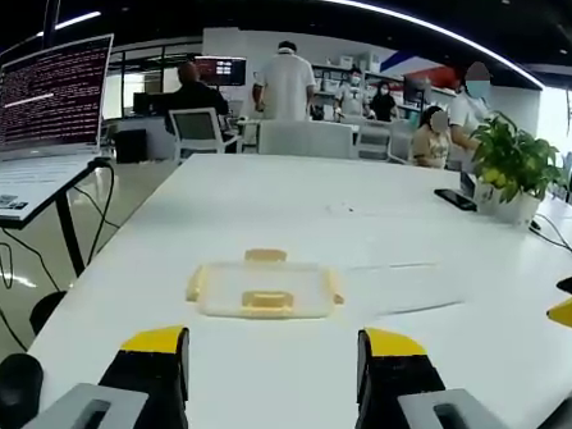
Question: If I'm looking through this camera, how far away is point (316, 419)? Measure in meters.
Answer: 0.191 meters.

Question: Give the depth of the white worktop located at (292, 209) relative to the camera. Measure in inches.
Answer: 24.8 inches.

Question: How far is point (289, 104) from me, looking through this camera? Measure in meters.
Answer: 2.489 meters.

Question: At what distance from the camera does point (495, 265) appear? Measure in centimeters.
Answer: 43.2 centimeters.

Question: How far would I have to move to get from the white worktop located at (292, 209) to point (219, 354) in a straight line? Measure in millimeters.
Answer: 417 millimeters.

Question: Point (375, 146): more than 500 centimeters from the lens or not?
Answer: No.

